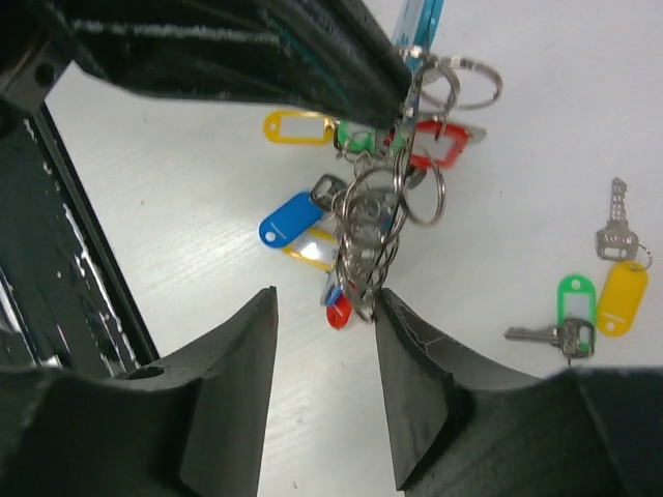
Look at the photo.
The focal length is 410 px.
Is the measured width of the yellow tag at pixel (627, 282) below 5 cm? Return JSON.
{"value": true}
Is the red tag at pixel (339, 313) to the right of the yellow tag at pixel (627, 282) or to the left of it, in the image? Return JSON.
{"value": "left"}
